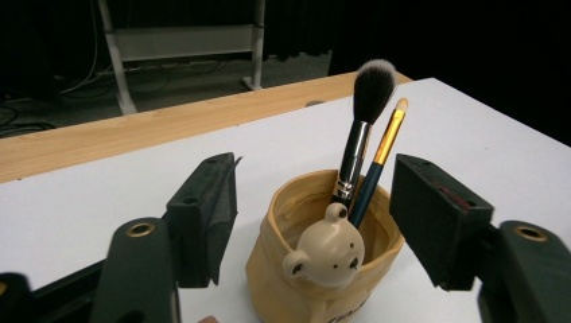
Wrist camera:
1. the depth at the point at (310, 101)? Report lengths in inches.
17.5 in
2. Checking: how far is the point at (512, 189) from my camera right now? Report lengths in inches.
12.4 in
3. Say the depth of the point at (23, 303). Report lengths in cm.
5.2 cm
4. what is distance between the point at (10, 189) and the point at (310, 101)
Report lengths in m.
0.352 m
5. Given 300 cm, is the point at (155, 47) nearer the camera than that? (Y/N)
Y
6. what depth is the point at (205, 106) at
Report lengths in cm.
39.5 cm
